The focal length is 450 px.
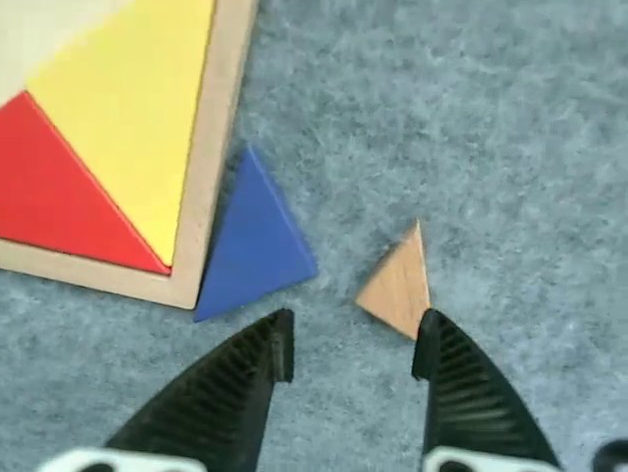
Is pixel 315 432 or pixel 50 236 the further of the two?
pixel 315 432

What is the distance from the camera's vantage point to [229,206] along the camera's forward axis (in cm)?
14.4

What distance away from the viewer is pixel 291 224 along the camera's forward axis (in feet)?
0.48

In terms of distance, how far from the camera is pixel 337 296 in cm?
16.2

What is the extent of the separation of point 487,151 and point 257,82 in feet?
0.24

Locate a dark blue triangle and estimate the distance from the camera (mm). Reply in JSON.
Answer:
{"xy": [253, 243], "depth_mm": 148}

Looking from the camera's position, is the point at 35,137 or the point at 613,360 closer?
the point at 35,137

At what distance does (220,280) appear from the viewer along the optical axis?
0.503 feet

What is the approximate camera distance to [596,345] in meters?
0.16

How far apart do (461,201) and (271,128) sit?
6.5 cm

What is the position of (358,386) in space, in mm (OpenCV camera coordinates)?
(17, 59, 177)

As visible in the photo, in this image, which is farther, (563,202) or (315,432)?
(315,432)

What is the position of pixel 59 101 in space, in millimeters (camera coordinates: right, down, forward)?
(-74, -39, 133)

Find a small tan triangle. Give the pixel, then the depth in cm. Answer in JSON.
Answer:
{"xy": [400, 286], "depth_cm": 15.0}

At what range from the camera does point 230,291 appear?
15.5cm

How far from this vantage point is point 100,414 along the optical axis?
18.7 centimetres

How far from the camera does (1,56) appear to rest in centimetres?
13.6

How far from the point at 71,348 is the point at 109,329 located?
0.060 ft
